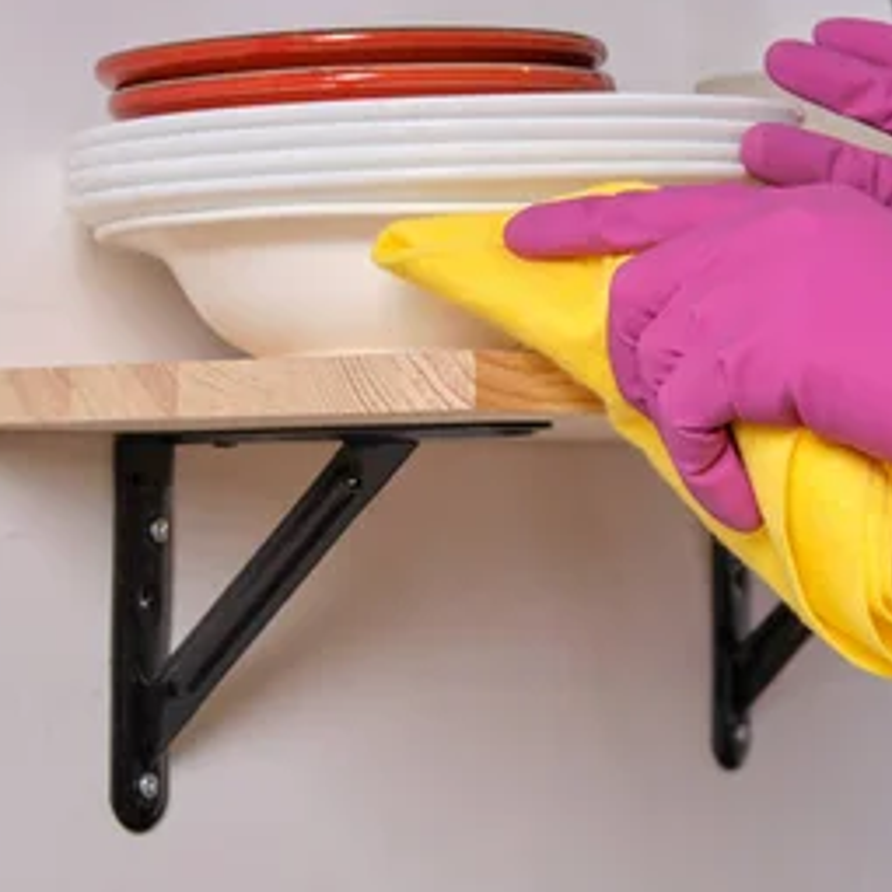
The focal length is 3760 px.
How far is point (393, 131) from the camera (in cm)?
119.5
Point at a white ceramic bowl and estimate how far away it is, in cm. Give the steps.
Pixel: (442, 113)
Edges: (71, 148), (785, 106)
Apparent span = √((785 − 71)² + (148 − 106)²) = 715 px
Actual span ≈ 22.8 cm
Distance = focal length × actual span / apparent span = 3760 × 22.8 / 715 = 119.9 cm
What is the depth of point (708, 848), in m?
1.671
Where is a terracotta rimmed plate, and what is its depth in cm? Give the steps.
Pixel: (344, 50)
Edges: (96, 64), (599, 43)
Apparent span = √((599 − 96)² + (64 − 43)²) = 503 px
Actual span ≈ 16.5 cm
Distance = focal length × actual span / apparent span = 3760 × 16.5 / 503 = 123.3 cm
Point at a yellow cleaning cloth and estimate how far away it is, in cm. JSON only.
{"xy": [802, 480], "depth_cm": 111.7}
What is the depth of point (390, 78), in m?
1.219
